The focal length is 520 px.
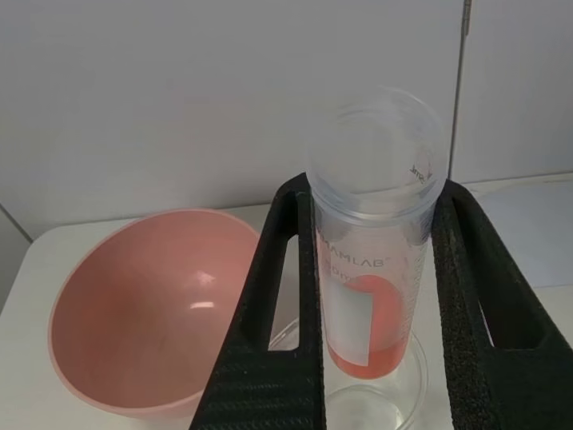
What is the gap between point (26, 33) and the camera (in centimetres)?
35.0

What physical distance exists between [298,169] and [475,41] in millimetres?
177

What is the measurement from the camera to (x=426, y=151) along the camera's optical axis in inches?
4.42

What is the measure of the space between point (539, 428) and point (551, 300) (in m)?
0.350

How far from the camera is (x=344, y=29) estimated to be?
0.344 m

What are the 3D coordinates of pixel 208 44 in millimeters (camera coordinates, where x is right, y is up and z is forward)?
(-52, 116, 355)

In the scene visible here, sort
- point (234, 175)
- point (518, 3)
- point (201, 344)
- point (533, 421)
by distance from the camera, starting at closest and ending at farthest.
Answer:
1. point (533, 421)
2. point (518, 3)
3. point (201, 344)
4. point (234, 175)

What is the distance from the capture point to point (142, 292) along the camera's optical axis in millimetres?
404

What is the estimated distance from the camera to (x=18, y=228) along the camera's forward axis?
51.3 centimetres

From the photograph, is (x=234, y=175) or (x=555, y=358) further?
(x=234, y=175)

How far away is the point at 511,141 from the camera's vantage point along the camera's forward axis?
0.418 meters

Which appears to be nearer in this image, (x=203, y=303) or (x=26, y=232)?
(x=203, y=303)

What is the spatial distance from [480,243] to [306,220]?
38 millimetres

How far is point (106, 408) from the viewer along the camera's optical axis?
0.977ft

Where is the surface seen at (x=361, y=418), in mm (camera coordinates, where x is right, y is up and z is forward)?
(51, -135, 340)

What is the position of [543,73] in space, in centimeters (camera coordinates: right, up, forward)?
(19.3, 10.5, 36.7)

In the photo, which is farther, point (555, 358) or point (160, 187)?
point (160, 187)

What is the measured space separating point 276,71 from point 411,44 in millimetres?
97

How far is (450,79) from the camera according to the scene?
0.373 m

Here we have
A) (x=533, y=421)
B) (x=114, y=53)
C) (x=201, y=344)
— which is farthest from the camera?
(x=201, y=344)

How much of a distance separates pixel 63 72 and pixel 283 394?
36.0 centimetres

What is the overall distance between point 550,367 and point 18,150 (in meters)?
0.444

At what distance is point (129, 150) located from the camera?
0.431 m
